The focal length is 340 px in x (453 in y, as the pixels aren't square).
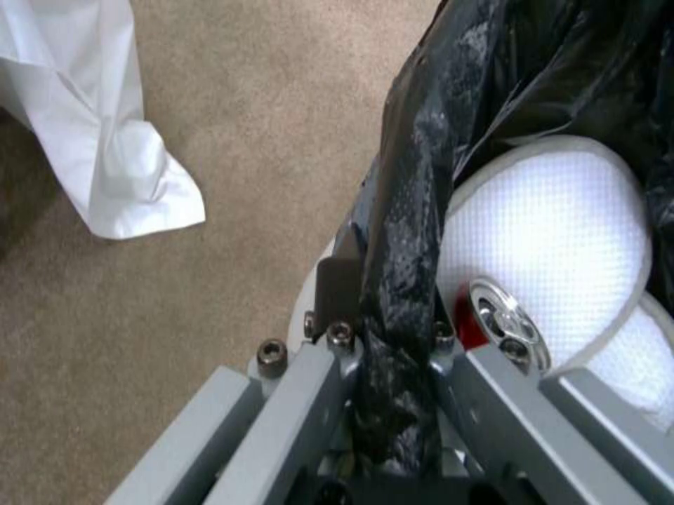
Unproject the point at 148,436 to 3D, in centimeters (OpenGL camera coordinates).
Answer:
(-18.5, -13.9, -34.0)

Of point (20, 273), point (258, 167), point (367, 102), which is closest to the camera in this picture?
point (20, 273)

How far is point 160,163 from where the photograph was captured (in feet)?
1.345

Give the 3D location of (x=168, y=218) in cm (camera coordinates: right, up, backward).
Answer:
(-20.2, 2.9, -41.9)

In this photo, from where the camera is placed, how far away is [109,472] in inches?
12.62

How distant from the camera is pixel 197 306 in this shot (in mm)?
399

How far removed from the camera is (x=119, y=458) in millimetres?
327

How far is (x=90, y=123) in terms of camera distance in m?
0.312

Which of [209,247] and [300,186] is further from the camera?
[300,186]

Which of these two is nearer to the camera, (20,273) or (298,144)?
(20,273)

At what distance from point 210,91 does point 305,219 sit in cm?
20.0

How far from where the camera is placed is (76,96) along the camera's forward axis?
260mm

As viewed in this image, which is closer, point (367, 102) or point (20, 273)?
point (20, 273)

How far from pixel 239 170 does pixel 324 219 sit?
131 millimetres

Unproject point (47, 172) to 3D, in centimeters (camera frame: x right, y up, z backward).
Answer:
(-32.6, 6.7, -38.9)

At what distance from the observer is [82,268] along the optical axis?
0.370 metres

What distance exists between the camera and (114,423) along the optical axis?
334mm

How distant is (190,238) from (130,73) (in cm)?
15.5

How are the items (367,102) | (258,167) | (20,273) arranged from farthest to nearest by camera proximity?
(367,102) > (258,167) > (20,273)

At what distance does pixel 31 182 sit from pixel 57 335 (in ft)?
0.458

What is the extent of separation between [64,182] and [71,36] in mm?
126

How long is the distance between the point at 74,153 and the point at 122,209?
0.088m

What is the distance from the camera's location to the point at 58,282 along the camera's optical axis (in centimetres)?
35.7
